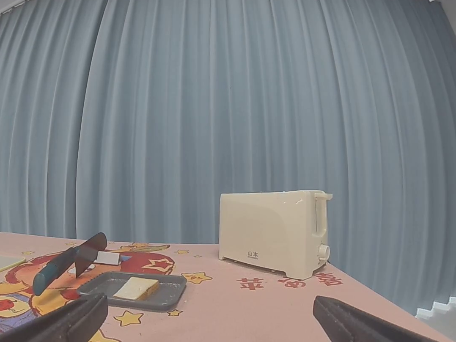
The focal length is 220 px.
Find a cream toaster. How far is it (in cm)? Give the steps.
Position in the image: (278, 232)
Edge pixels: (274, 270), (276, 192)
Size in the image = √((276 − 274)² + (270 − 192)²) = 78 px
True size ≈ 14.8 cm
Distance from the camera = focal length × true size / size in the image = 220 × 14.8 / 78 = 41.7 cm
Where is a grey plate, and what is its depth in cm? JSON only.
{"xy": [166, 297], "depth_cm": 29.9}
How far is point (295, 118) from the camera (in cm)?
119.5
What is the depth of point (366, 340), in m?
0.06
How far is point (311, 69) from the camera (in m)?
1.18
